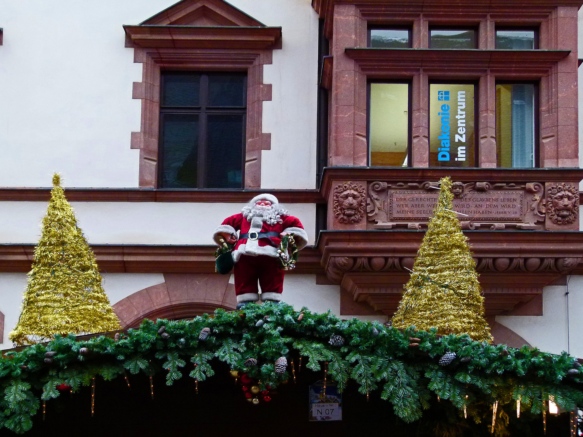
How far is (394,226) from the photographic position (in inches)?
471

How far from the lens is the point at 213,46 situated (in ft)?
44.4

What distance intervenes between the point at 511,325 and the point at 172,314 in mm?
4176

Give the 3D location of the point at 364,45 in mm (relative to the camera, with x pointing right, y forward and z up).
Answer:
(921, 12680, 2164)

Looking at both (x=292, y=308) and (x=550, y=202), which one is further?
(x=550, y=202)

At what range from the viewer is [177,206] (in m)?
12.8

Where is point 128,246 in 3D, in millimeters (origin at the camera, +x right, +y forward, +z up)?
(-2002, 12461, -342)

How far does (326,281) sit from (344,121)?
6.55ft

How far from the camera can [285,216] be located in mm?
9086

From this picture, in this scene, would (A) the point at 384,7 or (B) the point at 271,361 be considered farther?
(A) the point at 384,7

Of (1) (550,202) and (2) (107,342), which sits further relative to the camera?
(1) (550,202)

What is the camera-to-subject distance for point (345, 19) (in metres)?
12.6

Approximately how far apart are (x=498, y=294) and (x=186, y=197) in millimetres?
4053

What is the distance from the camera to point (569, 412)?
7363 mm

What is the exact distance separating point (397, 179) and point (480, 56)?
194 centimetres

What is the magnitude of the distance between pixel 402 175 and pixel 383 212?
0.50 metres

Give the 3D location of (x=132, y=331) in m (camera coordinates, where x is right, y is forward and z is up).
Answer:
(-1.11, 7.08, -0.80)

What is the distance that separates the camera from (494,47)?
42.1 ft

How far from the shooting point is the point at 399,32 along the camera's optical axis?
12.9 m

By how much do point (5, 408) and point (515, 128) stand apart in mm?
7853

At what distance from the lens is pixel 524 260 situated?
11914 mm
